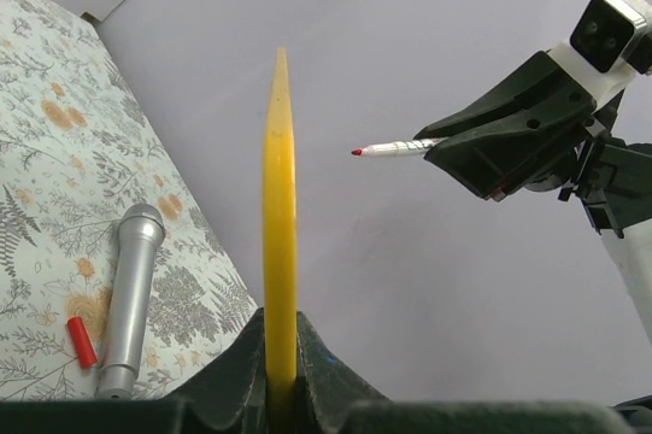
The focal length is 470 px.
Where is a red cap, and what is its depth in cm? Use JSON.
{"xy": [86, 355], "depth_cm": 36.8}
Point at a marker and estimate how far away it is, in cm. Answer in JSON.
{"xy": [418, 146], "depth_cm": 31.5}
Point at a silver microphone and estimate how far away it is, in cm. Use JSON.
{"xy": [142, 230], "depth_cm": 48.8}
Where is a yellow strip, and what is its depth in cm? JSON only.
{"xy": [278, 179], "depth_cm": 9.5}
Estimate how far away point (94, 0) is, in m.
0.77
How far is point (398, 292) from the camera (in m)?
0.74
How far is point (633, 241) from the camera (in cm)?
40.3
